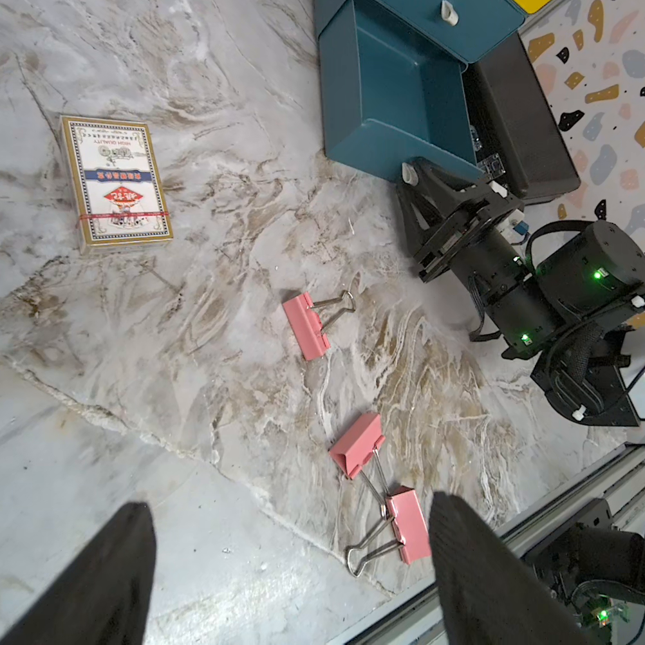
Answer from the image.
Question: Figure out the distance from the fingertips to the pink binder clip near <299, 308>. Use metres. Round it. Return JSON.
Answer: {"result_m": 0.26}

